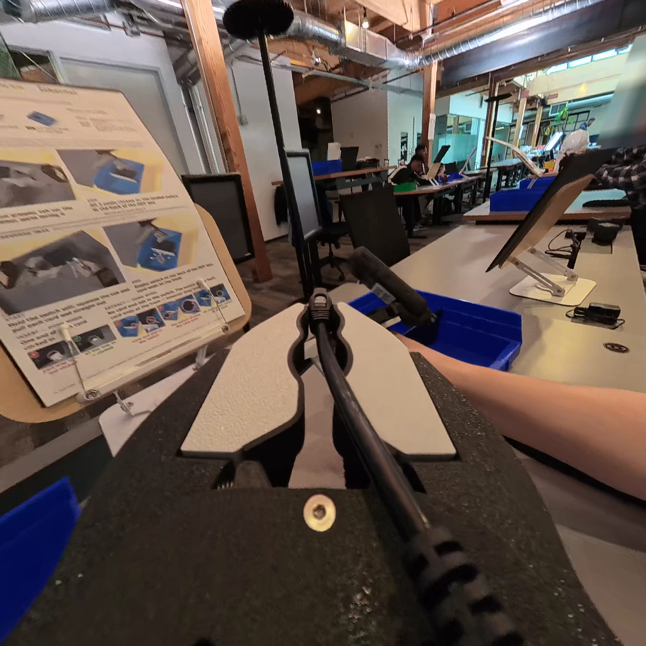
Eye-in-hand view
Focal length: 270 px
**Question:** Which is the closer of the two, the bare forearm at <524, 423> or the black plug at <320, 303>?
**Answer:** The black plug

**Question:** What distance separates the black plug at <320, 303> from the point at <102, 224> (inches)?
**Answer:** 16.2 inches

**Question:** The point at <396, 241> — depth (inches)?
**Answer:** 59.5 inches

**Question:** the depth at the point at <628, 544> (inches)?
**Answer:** 10.4 inches

